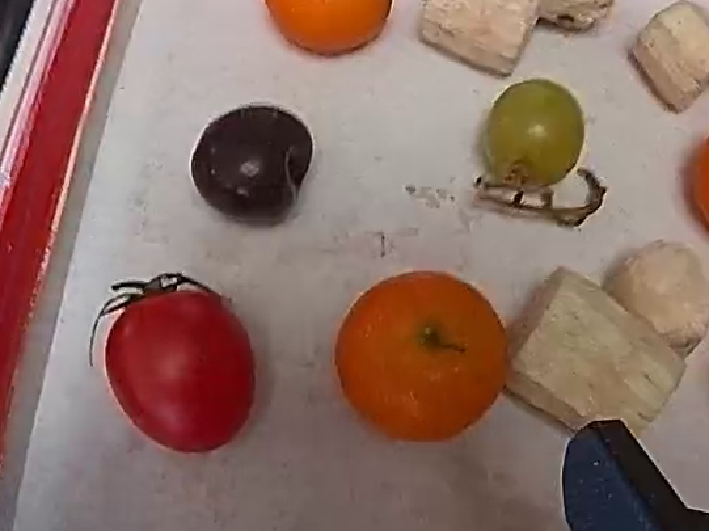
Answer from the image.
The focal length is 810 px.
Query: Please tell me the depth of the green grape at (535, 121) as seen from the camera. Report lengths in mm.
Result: ~187 mm
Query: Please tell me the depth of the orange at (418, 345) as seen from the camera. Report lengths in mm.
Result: ~153 mm
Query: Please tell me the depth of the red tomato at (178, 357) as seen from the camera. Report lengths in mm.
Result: ~160 mm
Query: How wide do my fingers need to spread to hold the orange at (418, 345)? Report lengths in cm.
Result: ~3.5 cm
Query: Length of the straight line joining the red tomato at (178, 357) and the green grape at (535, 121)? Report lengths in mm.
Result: ~100 mm
